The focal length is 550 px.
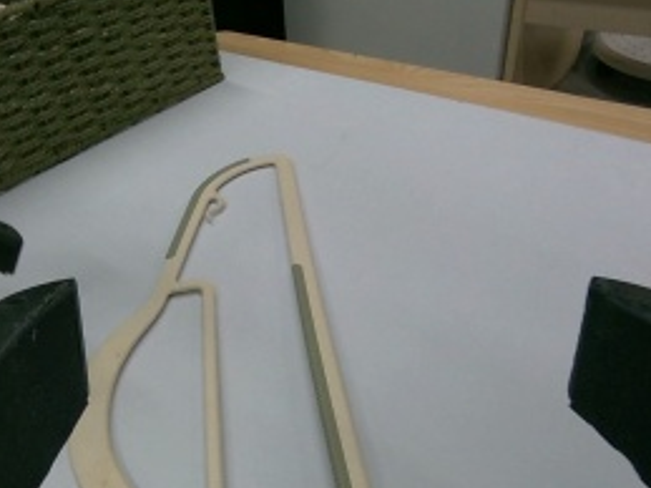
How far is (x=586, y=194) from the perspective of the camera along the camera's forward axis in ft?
1.16

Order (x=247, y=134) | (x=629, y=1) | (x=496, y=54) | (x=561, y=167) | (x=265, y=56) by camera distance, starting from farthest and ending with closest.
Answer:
1. (x=496, y=54)
2. (x=629, y=1)
3. (x=265, y=56)
4. (x=247, y=134)
5. (x=561, y=167)

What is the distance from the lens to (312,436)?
230mm

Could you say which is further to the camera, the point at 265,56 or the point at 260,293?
the point at 265,56

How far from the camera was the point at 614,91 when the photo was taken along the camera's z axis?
1.76 metres

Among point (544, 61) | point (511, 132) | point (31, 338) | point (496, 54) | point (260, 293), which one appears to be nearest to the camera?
point (31, 338)

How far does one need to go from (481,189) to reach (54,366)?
324mm

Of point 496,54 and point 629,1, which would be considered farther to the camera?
point 496,54

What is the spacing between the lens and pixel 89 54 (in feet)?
1.40

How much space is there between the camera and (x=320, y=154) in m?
0.42

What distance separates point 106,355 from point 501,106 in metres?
0.39

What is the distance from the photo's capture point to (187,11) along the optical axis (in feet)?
1.59

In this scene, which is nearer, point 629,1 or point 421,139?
point 421,139

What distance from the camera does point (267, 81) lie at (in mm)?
533

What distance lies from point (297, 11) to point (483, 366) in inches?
65.92

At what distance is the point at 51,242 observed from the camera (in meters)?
0.35

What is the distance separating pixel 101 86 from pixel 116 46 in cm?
3.5

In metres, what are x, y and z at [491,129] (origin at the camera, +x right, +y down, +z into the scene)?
(0.123, -0.085, 0.425)

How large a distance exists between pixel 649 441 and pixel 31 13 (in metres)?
0.44

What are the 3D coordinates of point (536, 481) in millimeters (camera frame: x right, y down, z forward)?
(80, 91, 211)

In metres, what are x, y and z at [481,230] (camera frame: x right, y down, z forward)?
(0.091, -0.008, 0.332)

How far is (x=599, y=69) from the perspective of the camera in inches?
74.38

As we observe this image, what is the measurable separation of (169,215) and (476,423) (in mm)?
237
